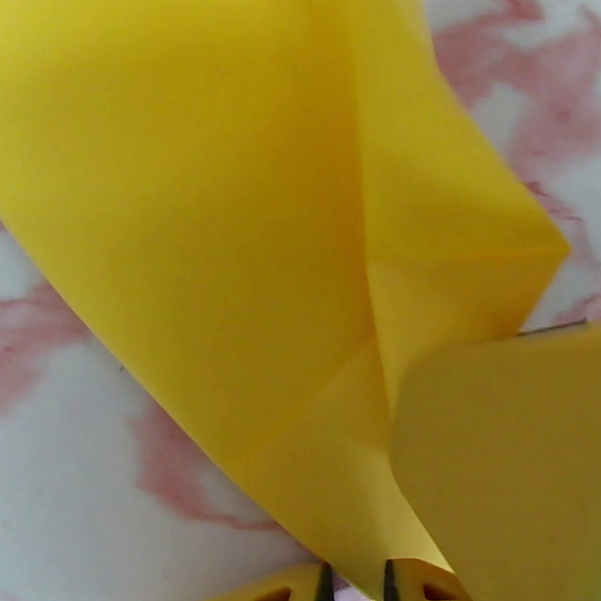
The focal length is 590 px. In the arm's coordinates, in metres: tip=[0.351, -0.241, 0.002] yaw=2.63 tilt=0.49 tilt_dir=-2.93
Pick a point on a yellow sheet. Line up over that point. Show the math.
Yellow sheet: at (171, 56)
Going straight down, the gripper lands at: (321, 563)
Error right in the image ≈ -0.022 m
Error up in the image ≈ 0.078 m
Image right, in the arm's axes = (cos(yaw), sin(yaw)) = (cos(2.63), sin(2.63)) = (-0.872, 0.490)
Image up, in the arm's axes = (-sin(yaw), cos(yaw)) = (-0.490, -0.872)
Move = error right × image right + error up × image up = -0.022 × (-0.872, 0.490) + 0.078 × (-0.490, -0.872) = (-0.019, -0.079) m
Target = tip + move = (0.351, -0.241) + (-0.019, -0.079) = (0.332, -0.320) m
Length of the move = √((-0.019)² + (-0.079)²) = 0.081 m
Lined up to begin with (within 0.02 m)? 0.081 ≥ 0.02, so no
